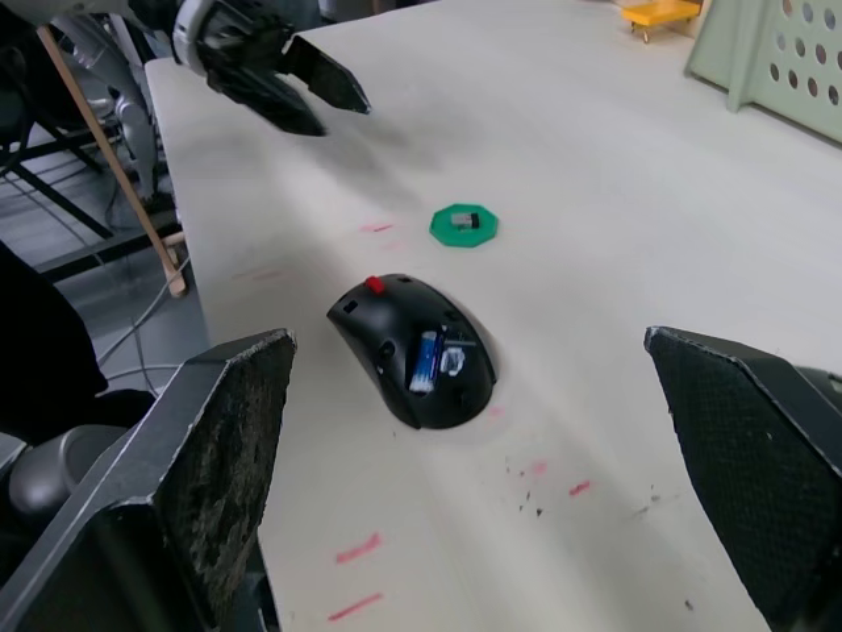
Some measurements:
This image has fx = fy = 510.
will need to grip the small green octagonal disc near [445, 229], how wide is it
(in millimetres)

Around 46 mm across.

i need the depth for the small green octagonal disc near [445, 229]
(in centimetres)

36.0 cm or so.

